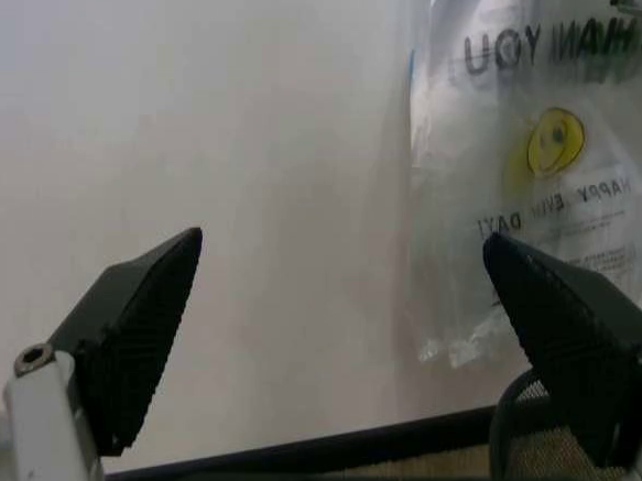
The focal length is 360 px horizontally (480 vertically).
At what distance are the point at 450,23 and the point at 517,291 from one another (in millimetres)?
328

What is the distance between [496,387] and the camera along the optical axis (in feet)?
1.83

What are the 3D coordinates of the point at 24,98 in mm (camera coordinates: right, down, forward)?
(-312, -112, 368)

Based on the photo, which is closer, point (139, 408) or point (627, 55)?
point (139, 408)

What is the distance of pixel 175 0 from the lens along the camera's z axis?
1.196ft

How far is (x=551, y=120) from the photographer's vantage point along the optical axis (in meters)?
0.41

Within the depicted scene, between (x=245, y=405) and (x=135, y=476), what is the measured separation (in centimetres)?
18.0

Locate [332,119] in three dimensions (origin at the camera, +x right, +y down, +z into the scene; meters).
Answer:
(0.013, -0.106, 0.419)

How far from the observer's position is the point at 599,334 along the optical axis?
81 millimetres

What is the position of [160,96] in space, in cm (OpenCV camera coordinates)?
(-17.5, -11.8, 38.6)

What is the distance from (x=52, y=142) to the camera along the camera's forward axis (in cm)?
38.3

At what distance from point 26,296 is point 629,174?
0.73 m

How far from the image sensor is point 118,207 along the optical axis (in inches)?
16.22

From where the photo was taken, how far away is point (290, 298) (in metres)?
0.47

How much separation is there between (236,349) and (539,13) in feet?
1.52

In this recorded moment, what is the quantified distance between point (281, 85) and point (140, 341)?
349 mm

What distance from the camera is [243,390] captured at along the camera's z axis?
19.78 inches

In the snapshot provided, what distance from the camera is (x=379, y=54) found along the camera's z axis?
40.7 cm

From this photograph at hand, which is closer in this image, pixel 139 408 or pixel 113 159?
pixel 139 408

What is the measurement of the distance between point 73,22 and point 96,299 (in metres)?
0.38
